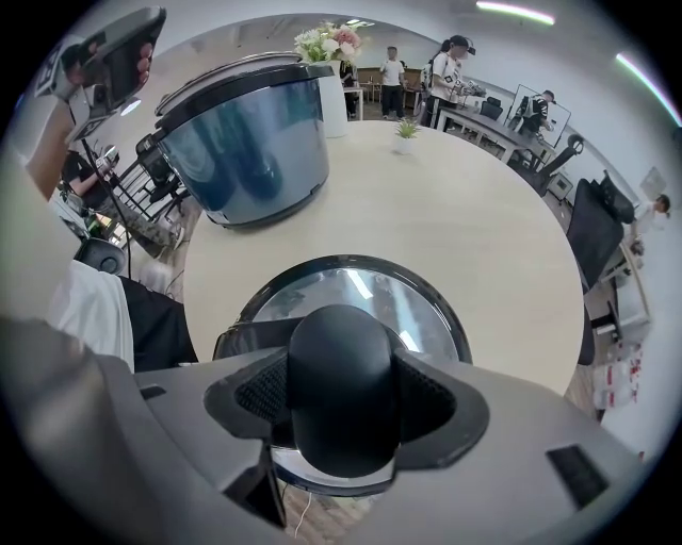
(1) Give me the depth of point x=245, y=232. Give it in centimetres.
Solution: From where the picture was taken, point x=245, y=232 is about 23.7 cm away.
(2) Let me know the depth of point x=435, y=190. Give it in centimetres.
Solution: In camera coordinates, point x=435, y=190 has a depth of 26.9 cm.
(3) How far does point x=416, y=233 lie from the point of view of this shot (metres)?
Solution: Relative to the camera, point x=416, y=233 sits at a depth of 0.214 m.
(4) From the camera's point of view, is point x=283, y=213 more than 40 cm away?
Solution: no
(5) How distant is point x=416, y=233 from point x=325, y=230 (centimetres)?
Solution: distance from point x=325, y=230 to point x=416, y=233 is roughly 13.0 cm
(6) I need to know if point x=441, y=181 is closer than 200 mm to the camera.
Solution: no
